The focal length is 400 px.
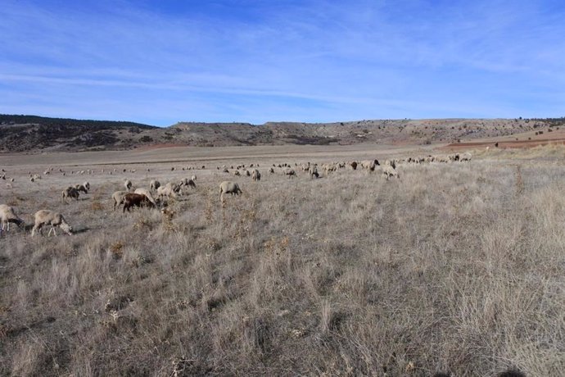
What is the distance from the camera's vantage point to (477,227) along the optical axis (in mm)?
8922

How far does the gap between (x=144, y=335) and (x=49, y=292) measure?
2864 millimetres

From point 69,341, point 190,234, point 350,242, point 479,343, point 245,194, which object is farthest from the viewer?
point 245,194

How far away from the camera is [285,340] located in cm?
500

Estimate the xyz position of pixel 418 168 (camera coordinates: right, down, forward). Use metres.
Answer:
(8.97, -1.32, 26.25)

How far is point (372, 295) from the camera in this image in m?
5.89

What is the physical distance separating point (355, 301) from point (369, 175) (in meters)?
19.7

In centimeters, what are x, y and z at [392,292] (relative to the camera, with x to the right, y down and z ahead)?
(163, 154, 589)

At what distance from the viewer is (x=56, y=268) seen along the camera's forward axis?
8094 mm

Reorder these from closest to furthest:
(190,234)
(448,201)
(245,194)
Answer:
1. (190,234)
2. (448,201)
3. (245,194)

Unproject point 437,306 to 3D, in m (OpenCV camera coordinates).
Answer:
(2.08, 1.58, 5.35)

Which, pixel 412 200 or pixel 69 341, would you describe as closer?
pixel 69 341

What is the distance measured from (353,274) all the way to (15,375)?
185 inches

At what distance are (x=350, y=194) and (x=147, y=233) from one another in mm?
8019

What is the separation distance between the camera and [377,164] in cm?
3375

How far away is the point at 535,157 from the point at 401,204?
23.6m

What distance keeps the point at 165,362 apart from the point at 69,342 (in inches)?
64.4

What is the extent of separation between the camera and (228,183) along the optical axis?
1925 cm

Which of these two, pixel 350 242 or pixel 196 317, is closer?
pixel 196 317

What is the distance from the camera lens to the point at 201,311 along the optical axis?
5891 millimetres

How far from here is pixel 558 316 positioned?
4527 mm

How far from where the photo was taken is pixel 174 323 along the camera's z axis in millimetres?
5578

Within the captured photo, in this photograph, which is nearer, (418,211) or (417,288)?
(417,288)
